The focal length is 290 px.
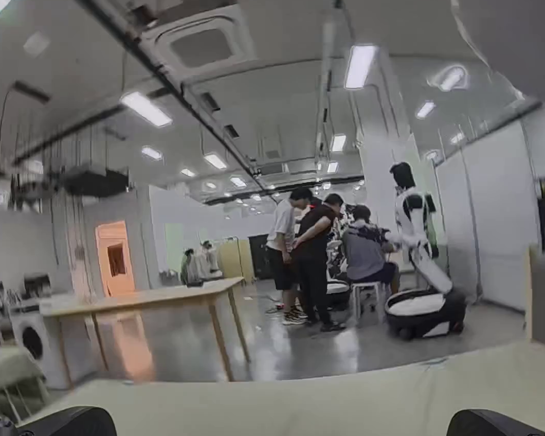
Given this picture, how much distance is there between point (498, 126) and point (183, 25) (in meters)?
3.121

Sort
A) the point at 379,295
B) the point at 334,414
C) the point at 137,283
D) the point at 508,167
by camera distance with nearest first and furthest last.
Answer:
1. the point at 334,414
2. the point at 508,167
3. the point at 379,295
4. the point at 137,283

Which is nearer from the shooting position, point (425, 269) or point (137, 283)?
point (425, 269)

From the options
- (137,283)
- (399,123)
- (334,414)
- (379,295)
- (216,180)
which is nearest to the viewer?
(334,414)

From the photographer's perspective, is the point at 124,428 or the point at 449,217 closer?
the point at 124,428

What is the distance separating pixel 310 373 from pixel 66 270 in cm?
741.9

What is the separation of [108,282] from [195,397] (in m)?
7.553

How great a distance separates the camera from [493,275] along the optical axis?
2.506 m

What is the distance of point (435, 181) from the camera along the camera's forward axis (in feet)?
12.041

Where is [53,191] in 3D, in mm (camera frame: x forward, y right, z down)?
(6287, -5688, -955)

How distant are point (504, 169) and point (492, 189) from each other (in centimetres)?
30.0

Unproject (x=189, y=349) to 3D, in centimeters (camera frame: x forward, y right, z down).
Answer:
(311.2, -100.4, 152.0)

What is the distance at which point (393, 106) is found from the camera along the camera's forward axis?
18.688ft

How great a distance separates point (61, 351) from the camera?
1995mm

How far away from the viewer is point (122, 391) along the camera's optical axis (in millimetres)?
1085

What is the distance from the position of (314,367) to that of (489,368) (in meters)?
1.583

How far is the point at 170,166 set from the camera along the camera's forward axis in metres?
8.714

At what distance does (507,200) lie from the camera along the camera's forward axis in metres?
2.169

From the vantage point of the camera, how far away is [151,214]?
701.3 cm

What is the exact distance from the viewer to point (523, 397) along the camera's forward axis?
17.76 inches

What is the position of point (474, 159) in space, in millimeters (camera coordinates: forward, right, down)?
(2607, 2118, -721)

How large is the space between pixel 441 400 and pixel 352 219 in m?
2.622

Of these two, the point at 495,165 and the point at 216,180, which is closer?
the point at 495,165
